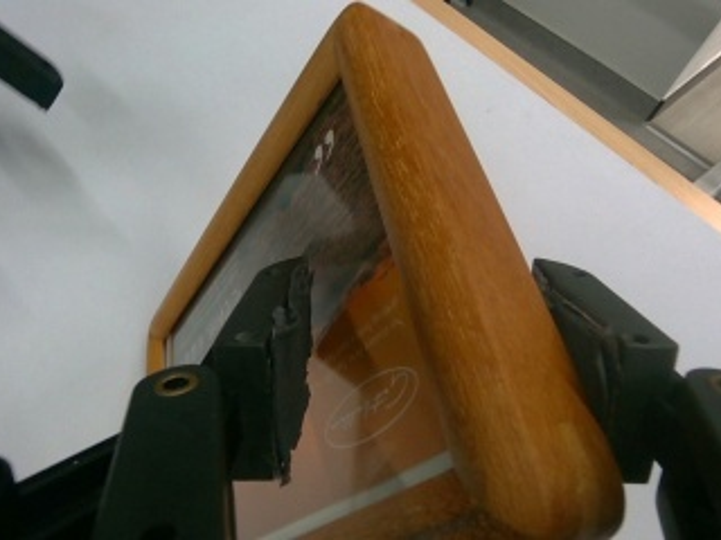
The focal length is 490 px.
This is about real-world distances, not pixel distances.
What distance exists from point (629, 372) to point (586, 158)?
31.8 cm

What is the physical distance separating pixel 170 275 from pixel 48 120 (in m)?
0.136

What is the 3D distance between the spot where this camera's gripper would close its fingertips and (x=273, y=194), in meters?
0.061

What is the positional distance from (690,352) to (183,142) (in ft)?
1.046

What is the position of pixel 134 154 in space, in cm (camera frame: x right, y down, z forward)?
(-13.3, -6.8, 29.1)

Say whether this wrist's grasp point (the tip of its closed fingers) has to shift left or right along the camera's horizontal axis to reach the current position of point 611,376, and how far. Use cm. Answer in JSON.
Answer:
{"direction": "right", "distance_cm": 2.5}

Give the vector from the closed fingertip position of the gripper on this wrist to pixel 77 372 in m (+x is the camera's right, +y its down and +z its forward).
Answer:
(-0.136, 0.039, 0.106)

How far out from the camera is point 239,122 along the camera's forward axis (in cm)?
31.9

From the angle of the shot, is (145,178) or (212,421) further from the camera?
(145,178)

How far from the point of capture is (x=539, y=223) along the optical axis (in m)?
0.304

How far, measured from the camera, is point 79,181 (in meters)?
0.275

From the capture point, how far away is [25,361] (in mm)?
217

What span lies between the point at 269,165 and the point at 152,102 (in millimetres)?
217

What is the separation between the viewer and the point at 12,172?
0.891ft

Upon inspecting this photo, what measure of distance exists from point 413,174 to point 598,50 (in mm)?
1756

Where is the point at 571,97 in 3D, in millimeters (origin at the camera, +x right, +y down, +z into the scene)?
(181, -148, 413)

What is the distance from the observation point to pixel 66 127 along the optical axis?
29.5 cm

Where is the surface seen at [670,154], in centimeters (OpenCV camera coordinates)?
(93.6, -35.1, 143.8)

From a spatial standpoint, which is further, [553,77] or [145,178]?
[553,77]

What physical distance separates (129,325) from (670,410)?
225 mm

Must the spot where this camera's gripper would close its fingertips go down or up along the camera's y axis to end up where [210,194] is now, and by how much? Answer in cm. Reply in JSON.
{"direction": "up", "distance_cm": 5.0}

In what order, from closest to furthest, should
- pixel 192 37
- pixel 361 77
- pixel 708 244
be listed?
pixel 361 77
pixel 708 244
pixel 192 37

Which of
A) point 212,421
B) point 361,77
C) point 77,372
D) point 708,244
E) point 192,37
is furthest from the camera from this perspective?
point 192,37

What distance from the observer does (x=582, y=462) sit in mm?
64

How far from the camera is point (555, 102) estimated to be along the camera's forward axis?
0.402m

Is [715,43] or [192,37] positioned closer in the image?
[192,37]

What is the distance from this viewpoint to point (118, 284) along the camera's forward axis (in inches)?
9.62
